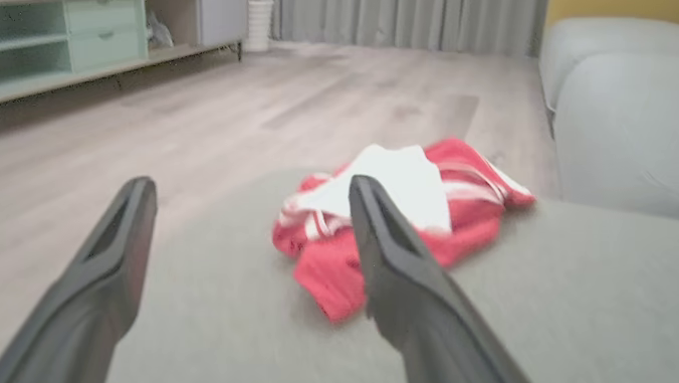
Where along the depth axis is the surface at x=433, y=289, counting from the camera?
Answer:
0.08 m
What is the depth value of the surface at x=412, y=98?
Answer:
2.36 m
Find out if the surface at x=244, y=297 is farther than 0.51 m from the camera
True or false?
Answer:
False
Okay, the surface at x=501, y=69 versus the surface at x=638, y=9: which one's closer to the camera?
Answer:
The surface at x=638, y=9
